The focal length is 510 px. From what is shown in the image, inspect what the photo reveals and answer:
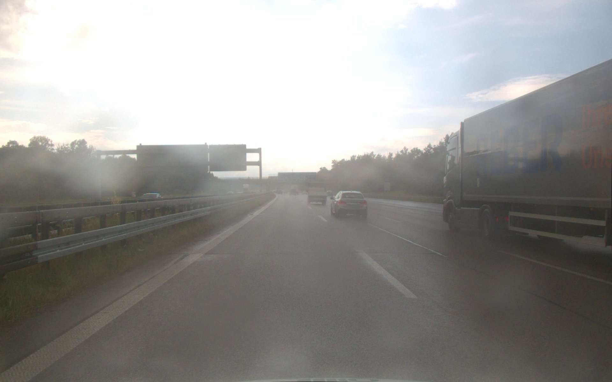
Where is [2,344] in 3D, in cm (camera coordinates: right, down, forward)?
(-316, 153, 527)

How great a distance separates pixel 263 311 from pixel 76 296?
9.17 ft

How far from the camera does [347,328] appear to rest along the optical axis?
5702 mm

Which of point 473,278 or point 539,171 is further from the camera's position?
point 539,171

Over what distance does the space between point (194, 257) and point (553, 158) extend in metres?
8.83

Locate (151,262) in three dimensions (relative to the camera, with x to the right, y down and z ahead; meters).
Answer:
(-3.32, 1.48, 10.75)

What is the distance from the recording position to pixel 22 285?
6790 millimetres

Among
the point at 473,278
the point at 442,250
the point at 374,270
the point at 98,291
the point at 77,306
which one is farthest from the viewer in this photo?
the point at 442,250

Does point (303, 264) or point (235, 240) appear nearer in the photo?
point (303, 264)

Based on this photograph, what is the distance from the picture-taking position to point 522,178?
14520 millimetres

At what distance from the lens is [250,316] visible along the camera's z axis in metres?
6.55

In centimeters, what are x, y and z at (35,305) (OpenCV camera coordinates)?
(-334, 136, 625)

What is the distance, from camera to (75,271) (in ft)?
28.6

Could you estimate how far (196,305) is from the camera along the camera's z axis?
268 inches

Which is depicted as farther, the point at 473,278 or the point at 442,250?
the point at 442,250

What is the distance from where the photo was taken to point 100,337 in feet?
17.7

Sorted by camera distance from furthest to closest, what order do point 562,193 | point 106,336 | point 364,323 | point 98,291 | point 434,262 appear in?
point 562,193 > point 434,262 > point 98,291 > point 364,323 > point 106,336

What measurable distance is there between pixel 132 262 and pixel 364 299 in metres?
5.09

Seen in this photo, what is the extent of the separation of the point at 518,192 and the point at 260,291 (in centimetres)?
948

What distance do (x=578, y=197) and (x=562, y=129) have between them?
164 centimetres

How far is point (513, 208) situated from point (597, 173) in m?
4.42

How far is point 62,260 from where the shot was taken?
8.92 meters

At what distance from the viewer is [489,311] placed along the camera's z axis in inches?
255
